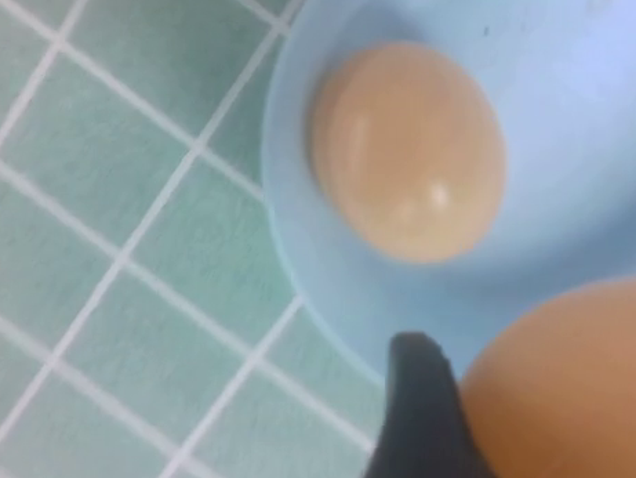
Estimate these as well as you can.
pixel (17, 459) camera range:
25 cm
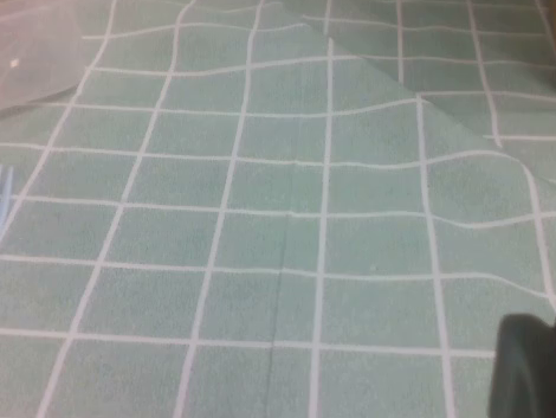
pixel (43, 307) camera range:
29 cm
